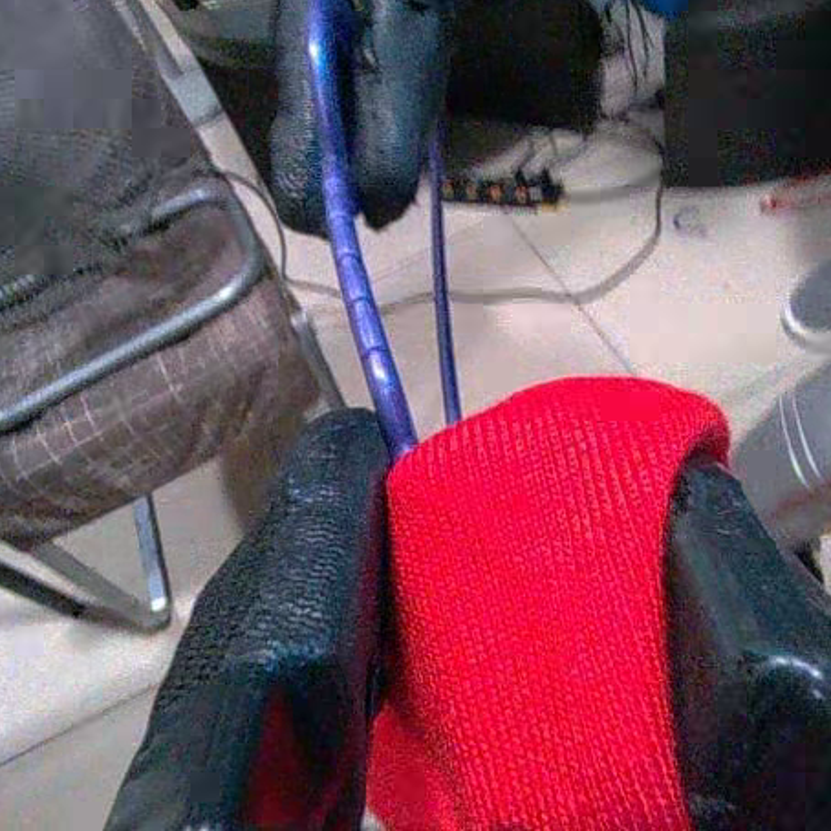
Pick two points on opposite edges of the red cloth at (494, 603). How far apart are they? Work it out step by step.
True size ≈ 2.7 cm
Endpoints: (394, 597), (664, 615)
Size in pixels = sqrt((664 - 394)^2 + (615 - 597)^2) = 271 px
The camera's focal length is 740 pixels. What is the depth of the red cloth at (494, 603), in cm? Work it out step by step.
Depth = focal length * true size / size in pixels = 740 * 2.7 / 271 = 7.4 cm
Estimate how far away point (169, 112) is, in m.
0.988
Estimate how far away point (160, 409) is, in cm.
78.7
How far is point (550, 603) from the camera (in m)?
0.072
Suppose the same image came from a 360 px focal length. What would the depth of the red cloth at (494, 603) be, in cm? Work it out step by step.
Depth = focal length * true size / size in pixels = 360 * 2.7 / 271 = 3.6 cm
